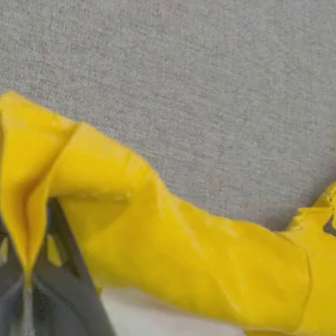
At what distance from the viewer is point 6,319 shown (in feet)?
0.232

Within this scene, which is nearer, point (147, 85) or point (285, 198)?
point (147, 85)

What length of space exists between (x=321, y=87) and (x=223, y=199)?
0.301 feet

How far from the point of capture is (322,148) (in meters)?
0.255

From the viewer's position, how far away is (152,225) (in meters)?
0.122

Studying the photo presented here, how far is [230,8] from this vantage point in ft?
0.790

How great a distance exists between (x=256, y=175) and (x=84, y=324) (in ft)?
0.536

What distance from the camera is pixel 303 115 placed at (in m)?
0.252

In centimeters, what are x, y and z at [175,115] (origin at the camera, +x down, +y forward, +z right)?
(-2.2, 20.5, 0.2)

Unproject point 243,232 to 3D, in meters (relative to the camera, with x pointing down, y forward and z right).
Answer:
(0.020, 0.157, 0.022)

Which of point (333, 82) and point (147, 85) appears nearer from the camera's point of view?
point (147, 85)

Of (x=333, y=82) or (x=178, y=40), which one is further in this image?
(x=333, y=82)

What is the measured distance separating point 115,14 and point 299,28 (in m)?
0.109

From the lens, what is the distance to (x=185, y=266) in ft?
0.413

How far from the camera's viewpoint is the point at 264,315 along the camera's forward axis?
0.153 metres

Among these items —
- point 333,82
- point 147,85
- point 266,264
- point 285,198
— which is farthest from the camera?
point 333,82

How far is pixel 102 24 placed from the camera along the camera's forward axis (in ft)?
0.633

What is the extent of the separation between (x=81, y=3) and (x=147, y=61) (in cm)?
3.7

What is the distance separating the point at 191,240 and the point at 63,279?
54 mm

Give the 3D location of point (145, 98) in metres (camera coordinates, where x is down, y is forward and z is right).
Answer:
(-0.029, 0.198, -0.009)

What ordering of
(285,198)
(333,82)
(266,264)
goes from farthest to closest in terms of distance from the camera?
(333,82)
(285,198)
(266,264)

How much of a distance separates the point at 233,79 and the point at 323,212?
7.0 centimetres

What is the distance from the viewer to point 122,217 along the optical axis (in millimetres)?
120
